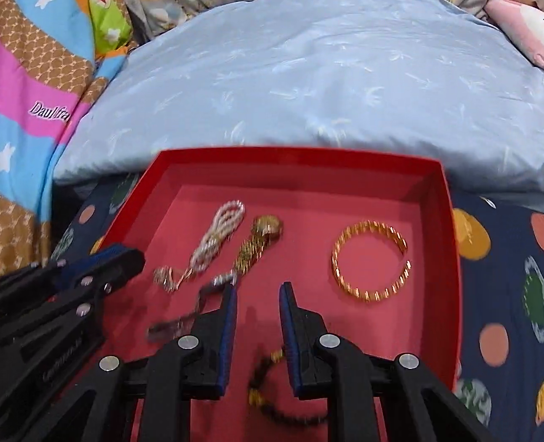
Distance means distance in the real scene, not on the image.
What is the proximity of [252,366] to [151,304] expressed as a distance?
97 millimetres

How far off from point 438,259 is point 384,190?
71 mm

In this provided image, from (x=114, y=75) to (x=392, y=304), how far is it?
28.63 inches

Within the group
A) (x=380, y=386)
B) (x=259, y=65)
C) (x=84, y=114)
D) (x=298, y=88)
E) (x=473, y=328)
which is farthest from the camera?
(x=84, y=114)

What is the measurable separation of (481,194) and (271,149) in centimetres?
20.3

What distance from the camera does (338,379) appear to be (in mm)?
61

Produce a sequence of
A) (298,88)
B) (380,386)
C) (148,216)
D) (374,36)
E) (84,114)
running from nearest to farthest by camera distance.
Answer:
(380,386)
(148,216)
(298,88)
(374,36)
(84,114)

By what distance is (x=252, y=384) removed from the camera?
5.42 inches

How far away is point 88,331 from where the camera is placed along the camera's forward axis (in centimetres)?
8.1

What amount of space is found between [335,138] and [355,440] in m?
0.20

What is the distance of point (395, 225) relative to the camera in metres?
0.18

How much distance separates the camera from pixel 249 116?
0.24 m

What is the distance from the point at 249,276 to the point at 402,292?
10.9 centimetres

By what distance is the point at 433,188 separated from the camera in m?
0.16

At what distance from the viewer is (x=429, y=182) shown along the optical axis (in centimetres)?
16.7

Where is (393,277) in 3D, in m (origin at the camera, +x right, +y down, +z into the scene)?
(0.084, 0.038, 0.163)

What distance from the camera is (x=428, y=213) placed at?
168 millimetres

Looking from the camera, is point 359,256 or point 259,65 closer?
point 359,256

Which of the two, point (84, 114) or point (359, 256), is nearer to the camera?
point (359, 256)

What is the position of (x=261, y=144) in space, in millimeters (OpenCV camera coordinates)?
(-9, -65, 216)

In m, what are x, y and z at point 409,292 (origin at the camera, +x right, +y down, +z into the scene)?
(0.094, 0.047, 0.155)

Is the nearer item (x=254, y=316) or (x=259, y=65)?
(x=254, y=316)

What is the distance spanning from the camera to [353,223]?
0.19 m
